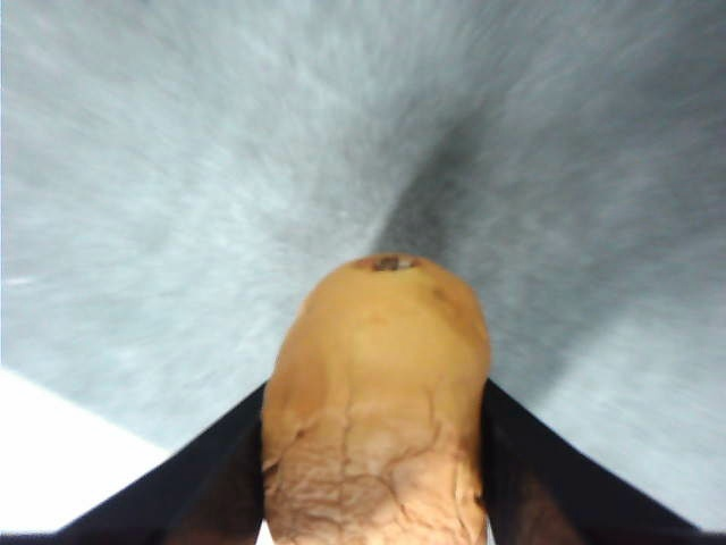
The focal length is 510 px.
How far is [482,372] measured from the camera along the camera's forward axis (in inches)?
3.84

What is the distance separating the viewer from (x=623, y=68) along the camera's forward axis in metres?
0.120

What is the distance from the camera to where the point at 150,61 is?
0.449ft

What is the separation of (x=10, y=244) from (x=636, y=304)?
0.646 ft

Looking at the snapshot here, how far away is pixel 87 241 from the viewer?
165mm

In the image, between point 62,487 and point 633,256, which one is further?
point 62,487

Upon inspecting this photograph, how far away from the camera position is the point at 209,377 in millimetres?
181

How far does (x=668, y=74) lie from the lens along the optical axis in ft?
0.392

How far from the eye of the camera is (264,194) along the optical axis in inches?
5.85

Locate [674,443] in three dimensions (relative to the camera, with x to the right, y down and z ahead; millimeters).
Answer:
(95, 55, 162)

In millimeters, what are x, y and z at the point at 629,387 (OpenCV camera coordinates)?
(78, 36, 157)

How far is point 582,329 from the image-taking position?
0.151 meters

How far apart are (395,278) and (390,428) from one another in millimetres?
27

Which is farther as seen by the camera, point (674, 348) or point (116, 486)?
point (116, 486)

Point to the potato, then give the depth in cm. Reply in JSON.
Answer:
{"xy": [377, 397], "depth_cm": 8.7}

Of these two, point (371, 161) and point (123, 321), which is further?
point (123, 321)

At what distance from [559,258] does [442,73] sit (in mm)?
59

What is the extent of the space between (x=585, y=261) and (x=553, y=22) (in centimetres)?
6.2
